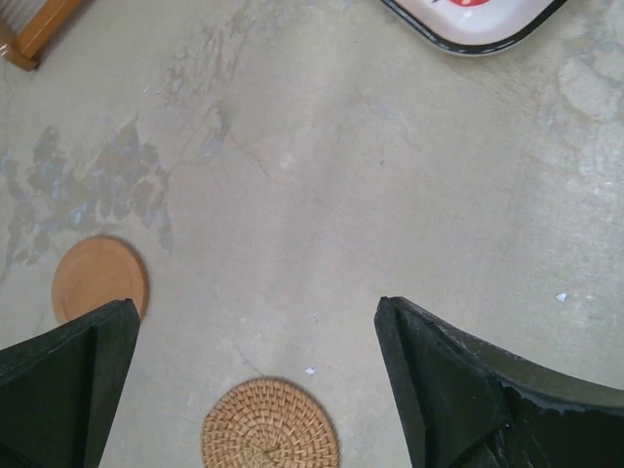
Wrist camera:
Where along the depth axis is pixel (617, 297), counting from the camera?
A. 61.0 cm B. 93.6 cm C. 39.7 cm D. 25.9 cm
D

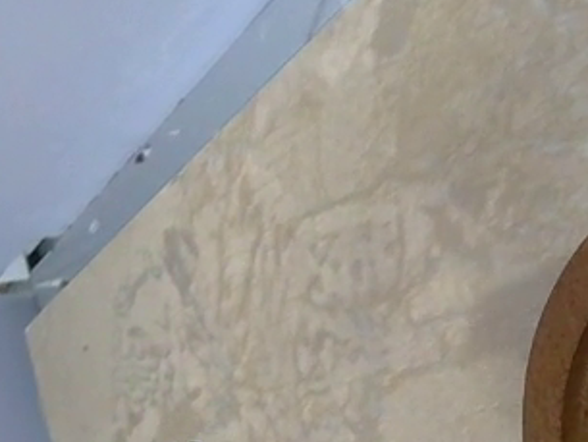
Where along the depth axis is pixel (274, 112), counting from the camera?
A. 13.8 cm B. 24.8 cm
B

